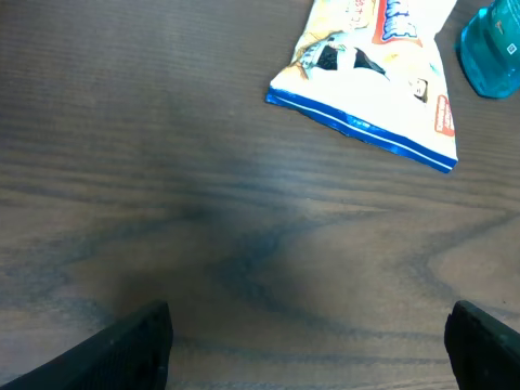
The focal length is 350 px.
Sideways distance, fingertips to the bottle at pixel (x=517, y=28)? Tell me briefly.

Close to 6.1 inches to the right.

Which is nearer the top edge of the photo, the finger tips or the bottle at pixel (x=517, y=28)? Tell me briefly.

The bottle at pixel (x=517, y=28) is closer to the top edge than the finger tips.

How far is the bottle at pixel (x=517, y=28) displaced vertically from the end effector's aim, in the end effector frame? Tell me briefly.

2.7 inches up relative to the gripper axis.

